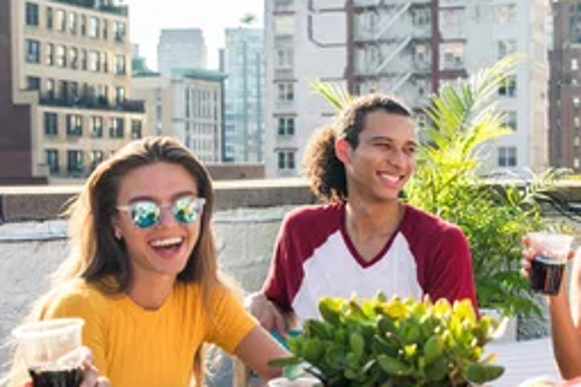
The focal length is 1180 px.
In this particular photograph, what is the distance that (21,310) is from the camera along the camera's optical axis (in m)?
5.34

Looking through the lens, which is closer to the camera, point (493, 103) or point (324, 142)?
point (324, 142)

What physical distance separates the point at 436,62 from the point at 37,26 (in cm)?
2525

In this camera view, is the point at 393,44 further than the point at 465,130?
Yes

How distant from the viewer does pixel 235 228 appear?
6.47 metres

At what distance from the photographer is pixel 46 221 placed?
224 inches

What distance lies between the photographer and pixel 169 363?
3336mm

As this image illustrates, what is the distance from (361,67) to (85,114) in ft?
59.2

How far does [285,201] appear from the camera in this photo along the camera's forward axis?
6896mm

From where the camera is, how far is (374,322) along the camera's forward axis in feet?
6.77

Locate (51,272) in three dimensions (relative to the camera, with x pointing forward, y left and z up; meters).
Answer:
(5.54, 1.10, -0.37)

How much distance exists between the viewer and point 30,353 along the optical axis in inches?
83.5

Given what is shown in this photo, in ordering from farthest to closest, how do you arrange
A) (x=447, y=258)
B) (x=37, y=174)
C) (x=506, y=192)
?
(x=37, y=174) > (x=506, y=192) > (x=447, y=258)

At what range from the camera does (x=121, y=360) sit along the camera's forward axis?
10.6 feet

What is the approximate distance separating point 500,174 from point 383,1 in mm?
69673

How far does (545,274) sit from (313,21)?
76299 millimetres

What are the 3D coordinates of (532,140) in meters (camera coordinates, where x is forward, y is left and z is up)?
(77.24, -16.00, 3.56)

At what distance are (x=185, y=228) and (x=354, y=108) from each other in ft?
4.89

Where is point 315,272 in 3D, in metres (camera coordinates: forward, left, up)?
(4.33, -0.09, -0.29)

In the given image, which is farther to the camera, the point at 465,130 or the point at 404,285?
the point at 465,130

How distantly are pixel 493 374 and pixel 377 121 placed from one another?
2.54 meters

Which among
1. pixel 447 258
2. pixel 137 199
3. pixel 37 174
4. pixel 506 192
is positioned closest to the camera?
pixel 137 199

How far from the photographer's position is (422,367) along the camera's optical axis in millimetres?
2010
